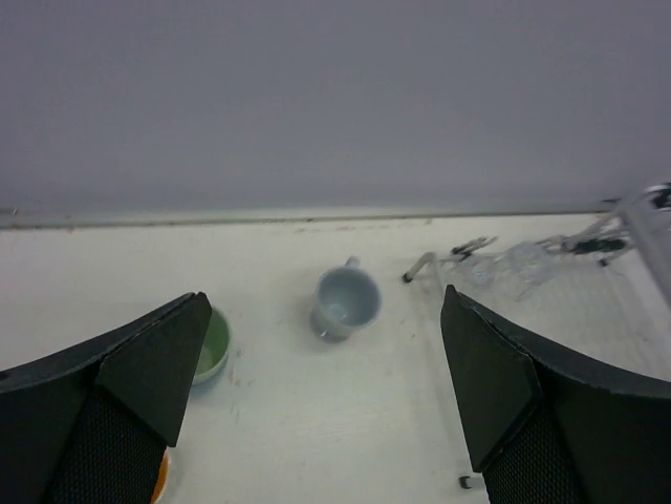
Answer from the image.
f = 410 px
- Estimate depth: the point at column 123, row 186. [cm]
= 57.6
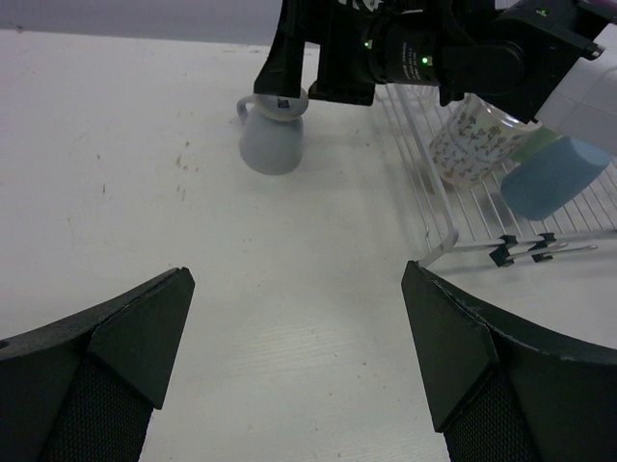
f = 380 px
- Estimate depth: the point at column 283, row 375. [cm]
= 39.0
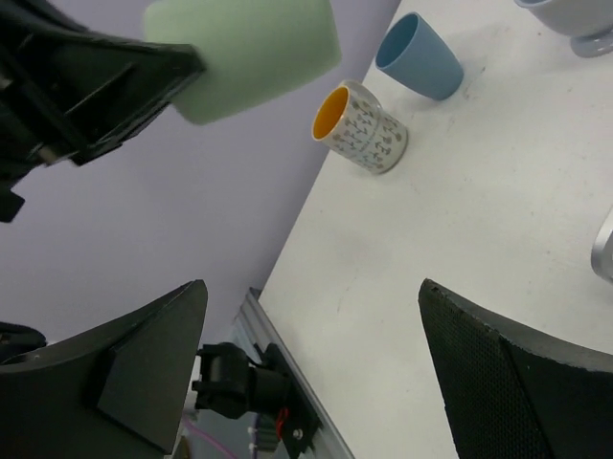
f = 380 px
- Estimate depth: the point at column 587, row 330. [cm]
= 28.9
